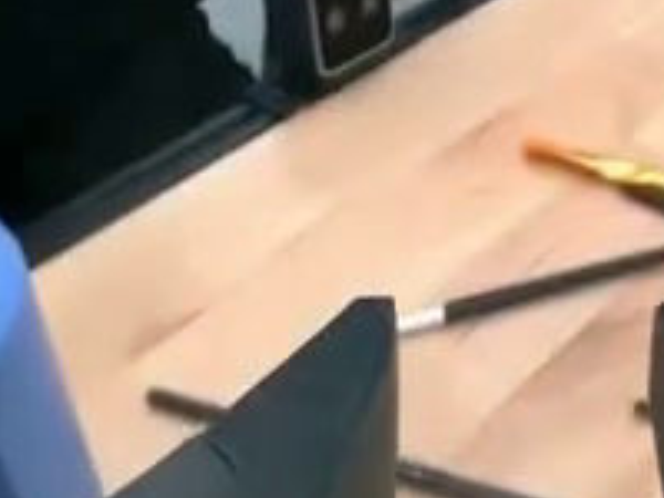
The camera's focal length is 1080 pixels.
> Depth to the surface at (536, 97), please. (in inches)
16.7 in.
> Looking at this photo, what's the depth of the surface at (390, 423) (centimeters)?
9.4 cm.
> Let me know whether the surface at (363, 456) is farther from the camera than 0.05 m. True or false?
True.
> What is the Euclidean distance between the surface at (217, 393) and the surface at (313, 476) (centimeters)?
26.2 cm.
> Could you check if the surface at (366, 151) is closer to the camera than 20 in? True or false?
True.
